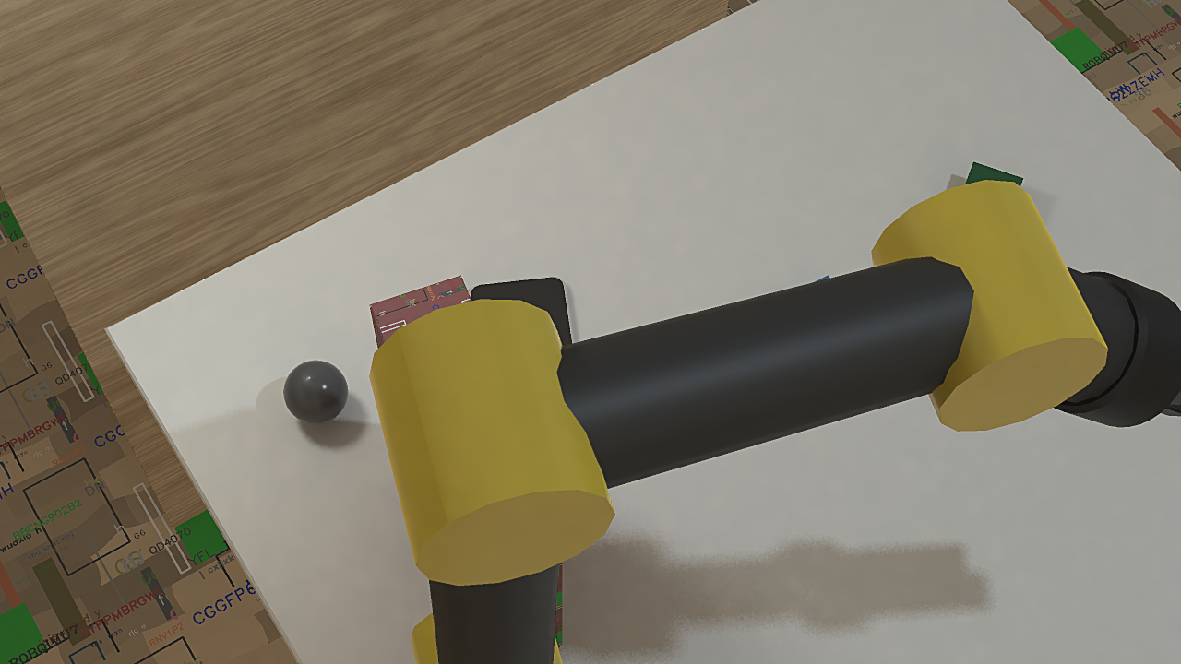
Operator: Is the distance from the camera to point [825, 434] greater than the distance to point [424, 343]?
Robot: Yes
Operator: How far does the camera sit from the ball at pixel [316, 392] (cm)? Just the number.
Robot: 113.4
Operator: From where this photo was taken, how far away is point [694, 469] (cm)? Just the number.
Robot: 115.6
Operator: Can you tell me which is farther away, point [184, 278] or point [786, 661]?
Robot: point [184, 278]
